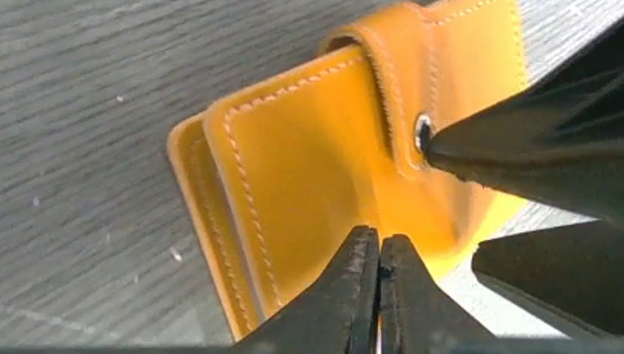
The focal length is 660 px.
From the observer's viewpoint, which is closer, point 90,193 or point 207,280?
point 90,193

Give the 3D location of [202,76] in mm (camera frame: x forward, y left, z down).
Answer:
(137, 22, -21)

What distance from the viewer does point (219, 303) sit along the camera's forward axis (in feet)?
0.497

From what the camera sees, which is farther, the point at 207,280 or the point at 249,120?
the point at 207,280

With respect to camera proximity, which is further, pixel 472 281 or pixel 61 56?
pixel 472 281

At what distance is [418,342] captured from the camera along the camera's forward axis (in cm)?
8.1

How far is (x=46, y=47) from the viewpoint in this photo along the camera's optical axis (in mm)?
116

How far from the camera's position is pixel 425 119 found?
15.3 cm

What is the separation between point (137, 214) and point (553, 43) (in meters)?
0.165

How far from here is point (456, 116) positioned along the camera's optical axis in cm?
16.3

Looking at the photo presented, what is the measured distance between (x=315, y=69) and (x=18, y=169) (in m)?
0.058

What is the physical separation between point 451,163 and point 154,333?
0.074 metres

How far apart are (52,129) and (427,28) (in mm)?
83

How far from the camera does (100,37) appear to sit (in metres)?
0.122

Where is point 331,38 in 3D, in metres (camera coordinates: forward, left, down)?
(0.148, -0.005, -0.031)

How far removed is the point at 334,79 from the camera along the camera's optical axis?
138mm

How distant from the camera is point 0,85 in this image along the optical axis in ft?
0.370
